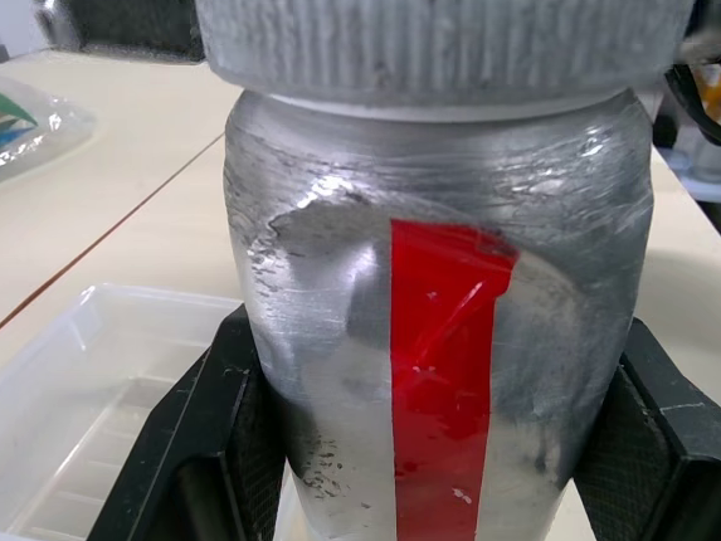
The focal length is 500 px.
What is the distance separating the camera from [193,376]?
6.8cm

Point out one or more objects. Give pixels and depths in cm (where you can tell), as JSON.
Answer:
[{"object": "box", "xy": [68, 403]}, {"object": "jar", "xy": [434, 340], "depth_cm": 5.5}]

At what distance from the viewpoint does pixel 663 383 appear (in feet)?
0.207

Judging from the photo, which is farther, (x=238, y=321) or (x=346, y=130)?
(x=238, y=321)

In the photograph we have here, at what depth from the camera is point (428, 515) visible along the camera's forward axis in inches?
2.73

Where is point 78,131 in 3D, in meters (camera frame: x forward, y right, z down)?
(0.408, -0.232, -0.115)

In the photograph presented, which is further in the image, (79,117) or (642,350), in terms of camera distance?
(79,117)

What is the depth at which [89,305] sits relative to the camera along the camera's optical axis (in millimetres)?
211

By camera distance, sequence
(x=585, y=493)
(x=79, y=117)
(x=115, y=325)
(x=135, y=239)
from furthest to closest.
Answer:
(x=79, y=117) > (x=135, y=239) > (x=115, y=325) > (x=585, y=493)

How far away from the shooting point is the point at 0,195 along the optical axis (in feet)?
1.098

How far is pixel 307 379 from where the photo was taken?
0.205ft

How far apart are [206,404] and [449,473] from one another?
32 mm

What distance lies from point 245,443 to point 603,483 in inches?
1.96

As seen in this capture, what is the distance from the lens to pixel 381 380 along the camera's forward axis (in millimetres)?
58

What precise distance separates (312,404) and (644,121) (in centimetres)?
5.3

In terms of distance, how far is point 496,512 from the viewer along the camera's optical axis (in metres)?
0.069

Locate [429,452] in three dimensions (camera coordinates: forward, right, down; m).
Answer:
(0.062, 0.009, 0.023)

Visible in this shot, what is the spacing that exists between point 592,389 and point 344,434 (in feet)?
0.105
